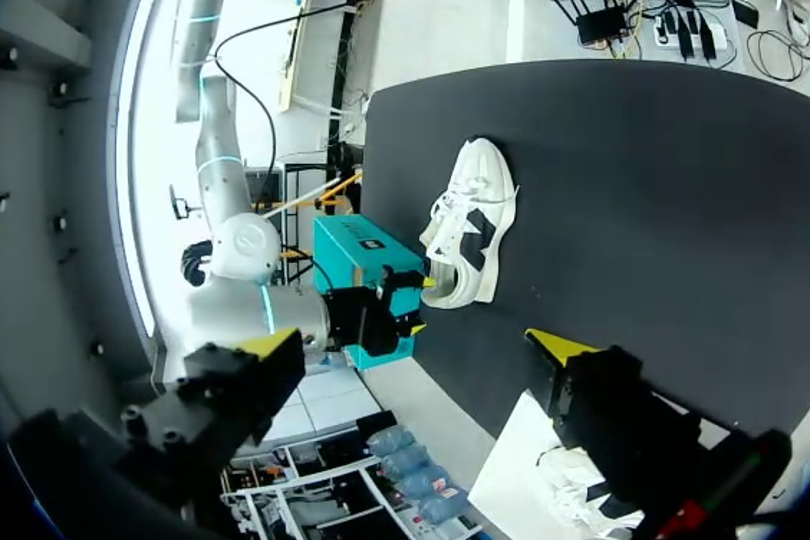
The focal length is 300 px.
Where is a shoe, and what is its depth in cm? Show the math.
Pixel: (474, 213)
Endpoints: (446, 307), (490, 141)
Span in the image = √((490 - 446)² + (307 - 141)²) = 172 px
Real span ≈ 27.8 cm
Depth = focal length × real span / span in the image = 300 × 27.8 / 172 = 48.5 cm
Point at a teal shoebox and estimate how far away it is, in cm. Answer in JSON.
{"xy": [352, 249], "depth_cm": 70.5}
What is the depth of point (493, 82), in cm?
47.3
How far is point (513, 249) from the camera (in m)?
0.472
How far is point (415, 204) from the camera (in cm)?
71.2
